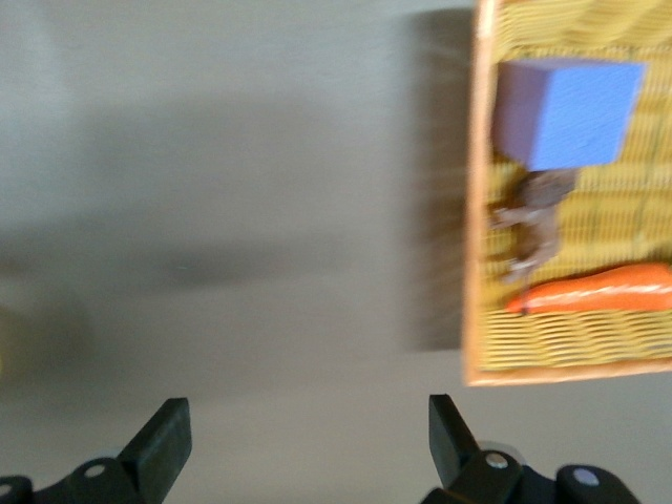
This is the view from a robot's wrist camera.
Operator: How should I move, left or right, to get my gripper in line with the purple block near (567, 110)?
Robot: To line up with the purple block near (567, 110), the gripper must shift right.
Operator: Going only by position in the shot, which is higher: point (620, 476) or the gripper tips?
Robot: In the shot, the gripper tips appear higher than point (620, 476).
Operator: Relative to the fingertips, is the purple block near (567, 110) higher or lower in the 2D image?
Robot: In the 2D image, the purple block near (567, 110) appears higher than the fingertips.
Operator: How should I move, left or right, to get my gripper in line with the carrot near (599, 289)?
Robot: To line up with the carrot near (599, 289), the gripper must shift right.
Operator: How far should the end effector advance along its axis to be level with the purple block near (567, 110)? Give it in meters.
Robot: Projected onto the approach axis, the distance from the fingertips to the purple block near (567, 110) comes to 0.095 meters.
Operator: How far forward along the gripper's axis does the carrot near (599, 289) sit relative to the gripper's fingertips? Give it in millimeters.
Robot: The carrot near (599, 289) lies ahead of the gripper tips, along the gripper axis, by 184 millimeters.
